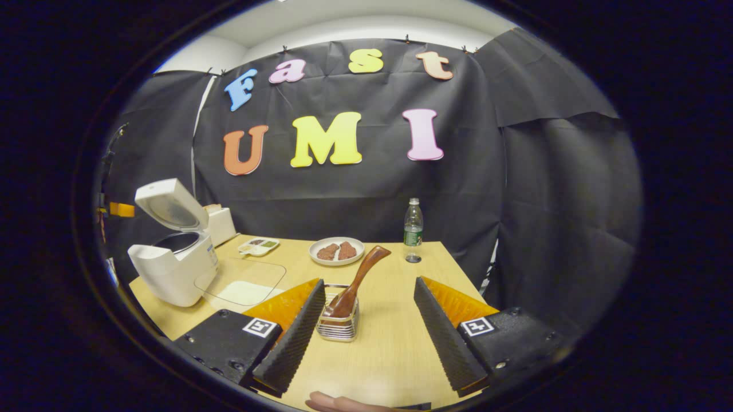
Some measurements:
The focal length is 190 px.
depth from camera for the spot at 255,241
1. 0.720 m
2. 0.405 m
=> 1
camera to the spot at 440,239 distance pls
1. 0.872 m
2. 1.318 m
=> 1
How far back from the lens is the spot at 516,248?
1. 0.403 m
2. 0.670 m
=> 2
